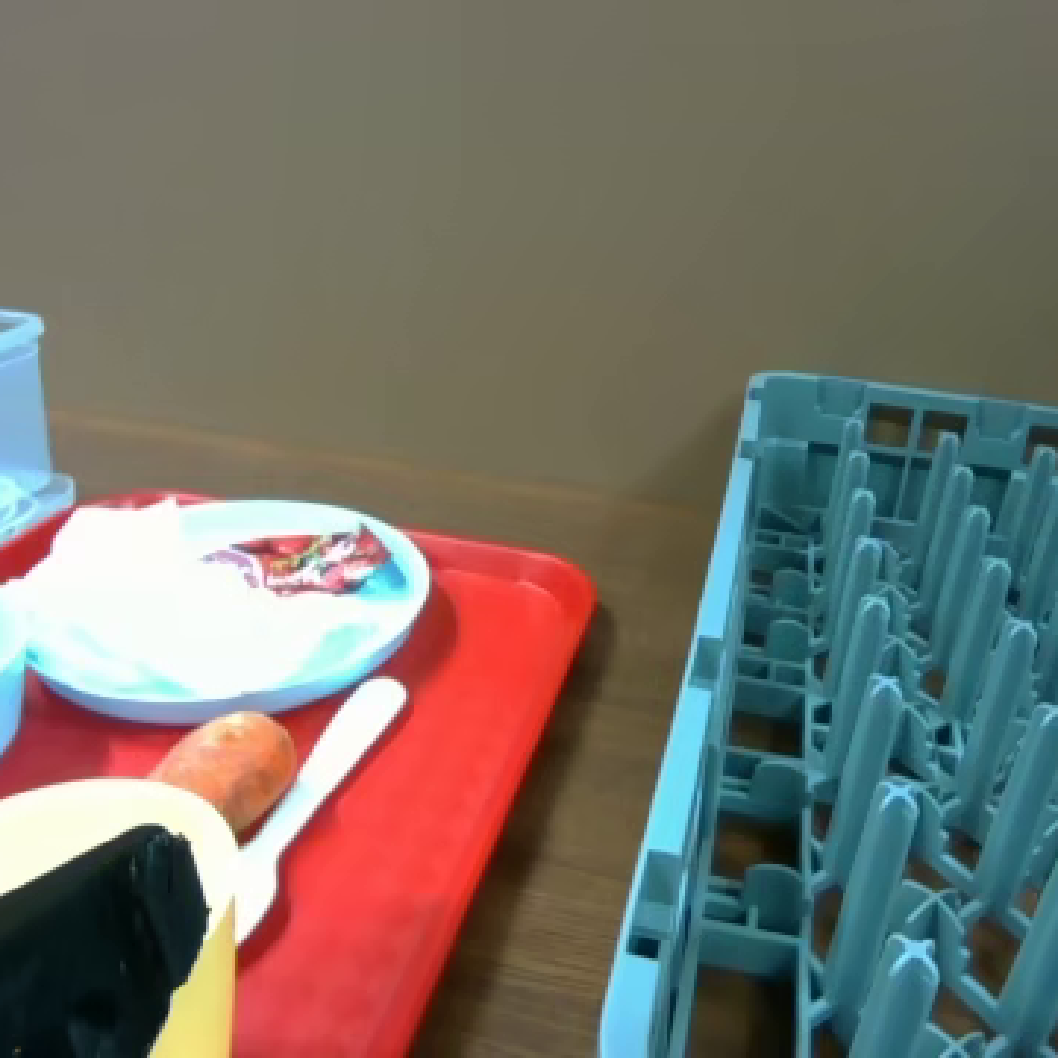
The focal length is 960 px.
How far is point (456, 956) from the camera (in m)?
0.304
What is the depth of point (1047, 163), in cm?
51.6
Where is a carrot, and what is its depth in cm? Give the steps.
Location: (227, 762)
Endpoints: (188, 733), (279, 792)
Span in pixels = sqrt((279 - 188)^2 + (792 - 733)^2) = 108 px
Physical span ≈ 3.7 cm
Depth = focal length * physical span / span in pixels = 960 * 3.7 / 108 = 32.9 cm
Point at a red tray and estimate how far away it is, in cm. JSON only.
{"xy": [345, 953], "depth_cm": 29.8}
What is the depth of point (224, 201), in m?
0.605
